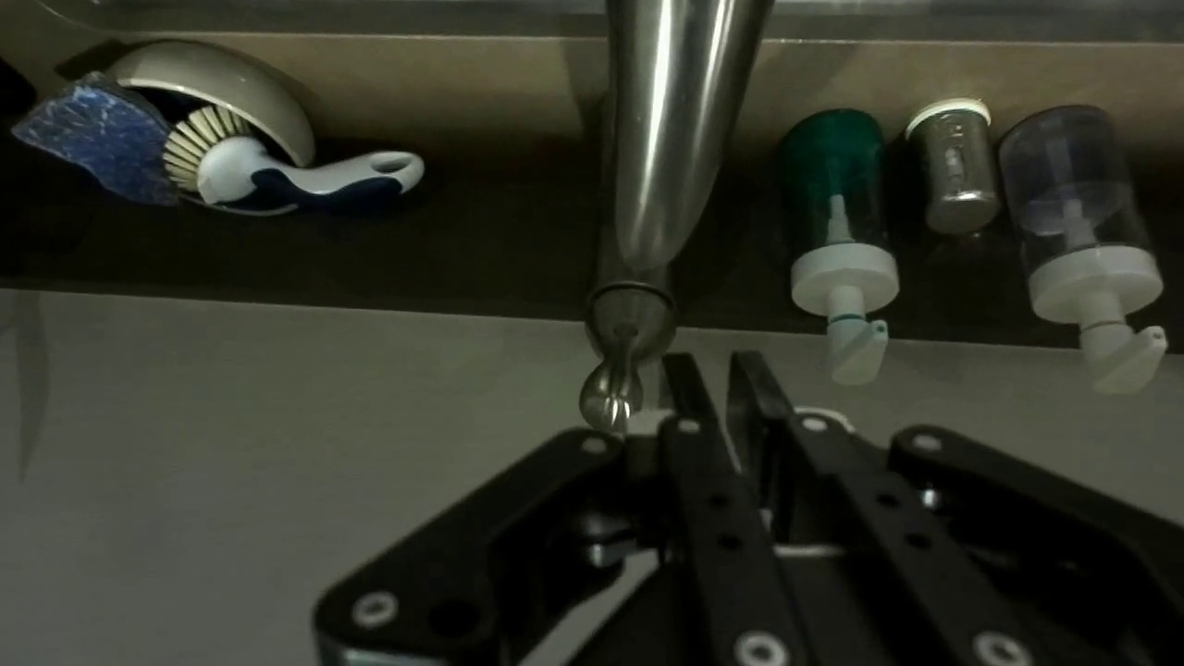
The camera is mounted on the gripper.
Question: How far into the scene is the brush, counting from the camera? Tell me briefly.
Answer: 44.2 cm, roughly.

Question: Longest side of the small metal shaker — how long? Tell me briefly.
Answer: Somewhere around 8.1 cm.

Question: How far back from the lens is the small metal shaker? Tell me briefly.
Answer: Somewhere near 39.0 cm.

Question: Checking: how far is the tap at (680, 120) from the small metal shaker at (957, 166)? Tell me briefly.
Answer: roughly 27.6 cm

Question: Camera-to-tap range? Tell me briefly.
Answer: Somewhere near 18.9 cm.

